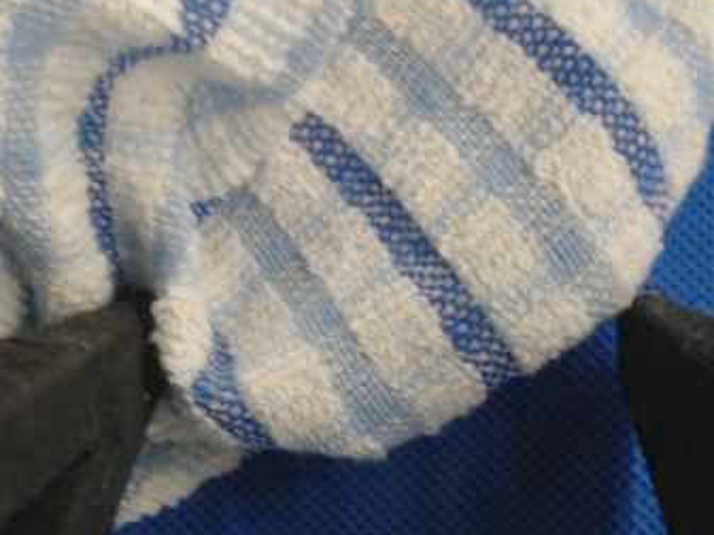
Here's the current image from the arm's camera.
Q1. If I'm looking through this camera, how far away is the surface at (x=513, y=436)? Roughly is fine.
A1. 18 cm.

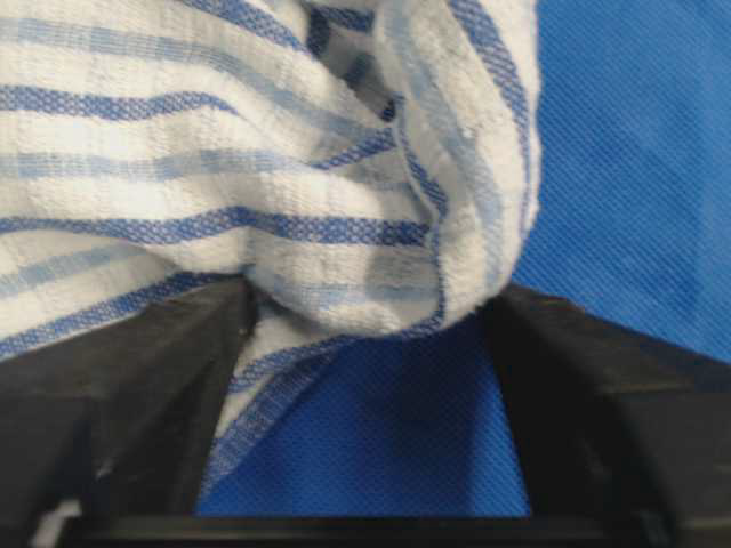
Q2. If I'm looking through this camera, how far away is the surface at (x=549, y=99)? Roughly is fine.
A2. 17 cm.

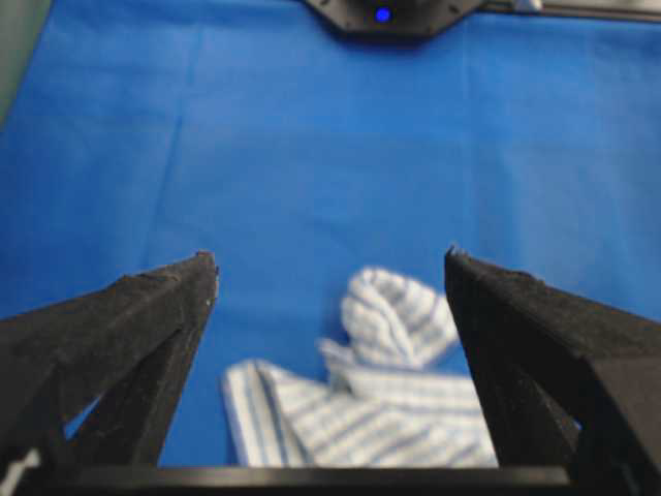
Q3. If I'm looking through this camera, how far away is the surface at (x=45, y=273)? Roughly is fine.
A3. 51 cm.

